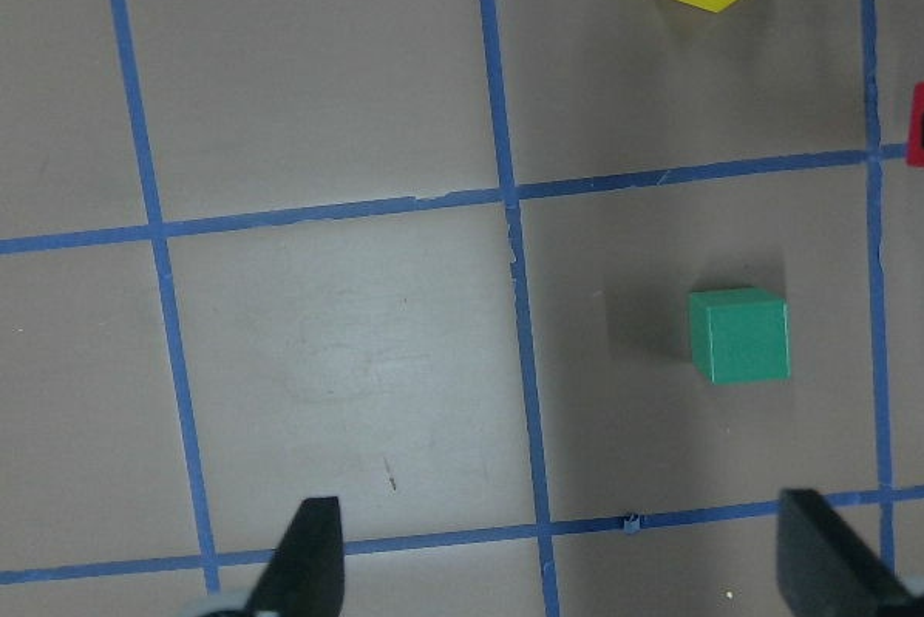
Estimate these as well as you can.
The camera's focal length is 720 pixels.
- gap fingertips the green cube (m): 0.31
